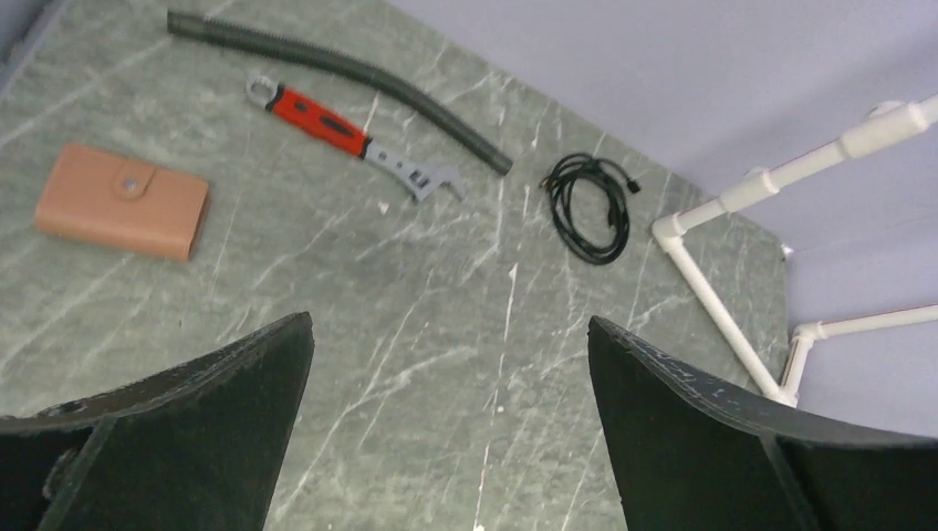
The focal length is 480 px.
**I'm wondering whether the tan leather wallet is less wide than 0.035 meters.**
no

